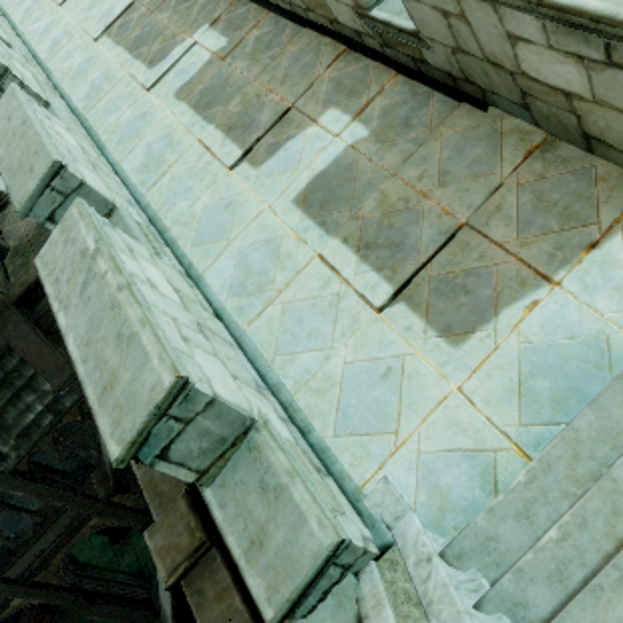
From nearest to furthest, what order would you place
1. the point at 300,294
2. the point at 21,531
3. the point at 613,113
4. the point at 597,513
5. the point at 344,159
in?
the point at 597,513
the point at 613,113
the point at 300,294
the point at 344,159
the point at 21,531

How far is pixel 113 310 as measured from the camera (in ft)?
13.5

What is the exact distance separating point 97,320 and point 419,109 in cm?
320

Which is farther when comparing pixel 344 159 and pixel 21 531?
pixel 21 531

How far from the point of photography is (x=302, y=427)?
4.63 m

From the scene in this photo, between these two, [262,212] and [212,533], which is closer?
[262,212]

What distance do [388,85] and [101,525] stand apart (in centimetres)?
1779

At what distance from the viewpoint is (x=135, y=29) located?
9289 millimetres

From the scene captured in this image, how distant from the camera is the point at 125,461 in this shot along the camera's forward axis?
3699 millimetres

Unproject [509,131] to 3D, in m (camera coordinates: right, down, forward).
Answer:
(1.51, -1.39, 4.79)

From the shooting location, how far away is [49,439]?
17.1 metres

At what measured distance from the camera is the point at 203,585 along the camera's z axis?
9.40 meters

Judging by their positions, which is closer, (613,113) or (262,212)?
(613,113)

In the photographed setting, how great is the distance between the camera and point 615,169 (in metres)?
4.24

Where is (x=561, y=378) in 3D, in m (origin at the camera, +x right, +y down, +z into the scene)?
(1.46, 0.37, 3.89)

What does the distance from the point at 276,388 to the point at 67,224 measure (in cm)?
206

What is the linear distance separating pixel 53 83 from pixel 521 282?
8.54 m

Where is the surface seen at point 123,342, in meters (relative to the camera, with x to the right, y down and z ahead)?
(-1.15, 0.16, 3.94)

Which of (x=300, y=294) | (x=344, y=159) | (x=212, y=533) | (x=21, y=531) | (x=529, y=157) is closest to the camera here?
(x=529, y=157)

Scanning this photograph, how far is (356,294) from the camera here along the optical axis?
16.2 ft

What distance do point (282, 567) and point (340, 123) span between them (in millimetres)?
3840

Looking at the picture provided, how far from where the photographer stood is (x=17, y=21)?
1241cm

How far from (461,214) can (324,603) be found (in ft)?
8.87
